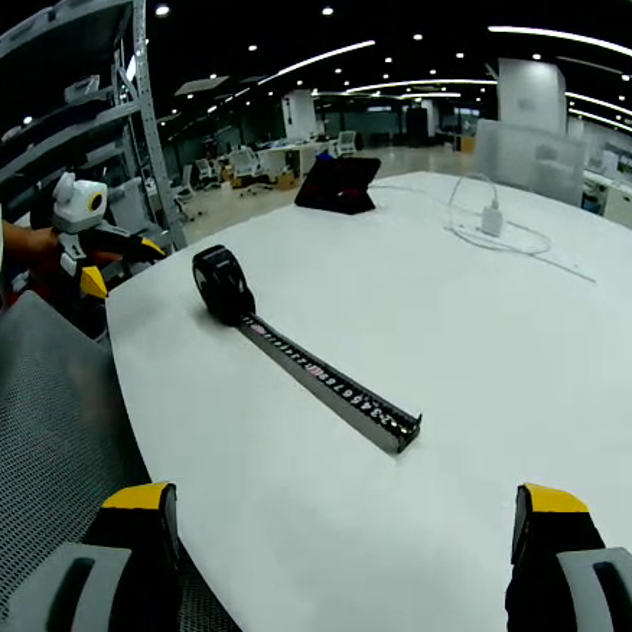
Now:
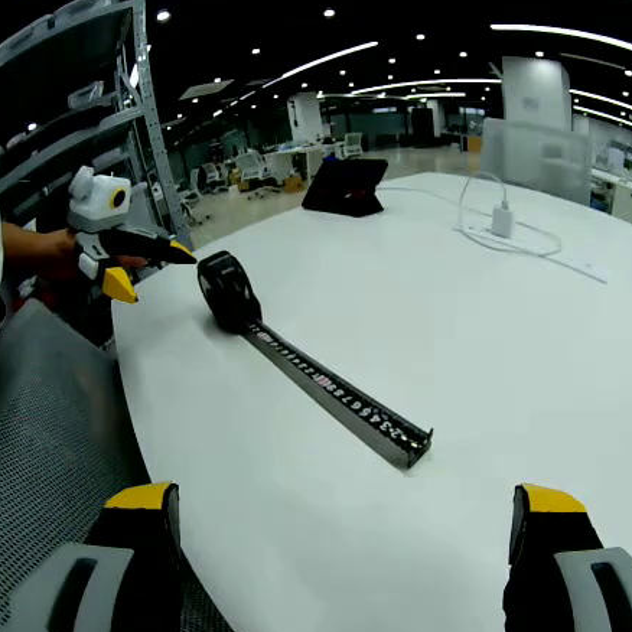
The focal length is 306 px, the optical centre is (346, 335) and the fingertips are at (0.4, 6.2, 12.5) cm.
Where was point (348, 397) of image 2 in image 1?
[340, 385]
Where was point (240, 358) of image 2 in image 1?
[233, 349]
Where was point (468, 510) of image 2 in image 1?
[458, 495]
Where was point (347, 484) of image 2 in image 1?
[338, 469]
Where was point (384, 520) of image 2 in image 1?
[375, 504]
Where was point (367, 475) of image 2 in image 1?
[357, 462]
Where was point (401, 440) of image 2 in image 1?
[392, 426]
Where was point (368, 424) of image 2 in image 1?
[359, 411]
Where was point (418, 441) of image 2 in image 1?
[407, 427]
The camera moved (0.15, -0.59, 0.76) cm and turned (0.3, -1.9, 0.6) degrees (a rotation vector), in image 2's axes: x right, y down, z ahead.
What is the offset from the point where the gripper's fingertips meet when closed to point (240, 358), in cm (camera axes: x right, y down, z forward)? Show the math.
Match in image 1: (233, 349)
Lens distortion: small
With the camera's turn undone = (233, 349) rotated by (-0.3, 1.9, -0.6) degrees = (245, 352)
Parallax in y = 352 − 358 = -6 px, too small to triangulate
Estimated depth ≈ 29.7 cm
Right of the camera ≈ -10.8 cm
Down from the camera ≈ 2.3 cm
Offset = (right, down, depth) − fingertips = (-10.8, 2.3, 29.7) − (0.4, 6.2, 12.5) = (-11.2, -3.9, 17.2) cm
Between the fingers? no
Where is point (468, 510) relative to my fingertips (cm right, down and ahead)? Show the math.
Match in image 1: (458, 495)
Lens distortion: too large to triangulate
Estimated depth ≈ 15.9 cm
Right of the camera ≈ 7.7 cm
Down from the camera ≈ 11.0 cm
Offset = (right, down, depth) − fingertips = (7.7, 11.0, 15.9) − (0.4, 6.2, 12.5) = (7.3, 4.8, 3.4) cm
Between the fingers? no
